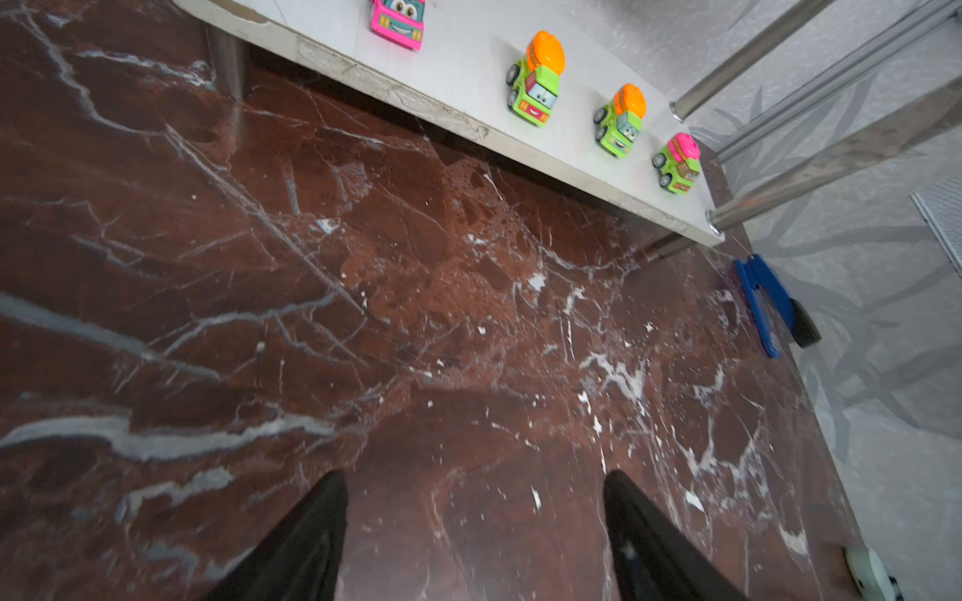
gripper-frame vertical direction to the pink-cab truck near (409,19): up
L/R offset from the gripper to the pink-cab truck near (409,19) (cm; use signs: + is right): -4
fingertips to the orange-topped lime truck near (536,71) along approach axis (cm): 21
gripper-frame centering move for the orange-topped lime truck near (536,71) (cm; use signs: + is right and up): [+4, +11]
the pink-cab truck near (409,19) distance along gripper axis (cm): 18
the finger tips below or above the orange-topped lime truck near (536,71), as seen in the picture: below
